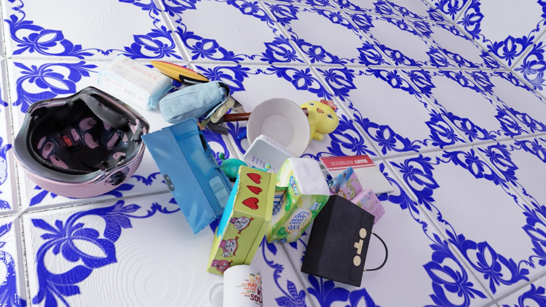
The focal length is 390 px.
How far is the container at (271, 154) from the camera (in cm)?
103.3
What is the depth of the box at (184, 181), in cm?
85.4
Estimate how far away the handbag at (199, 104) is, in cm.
103.5
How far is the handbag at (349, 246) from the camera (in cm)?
89.4
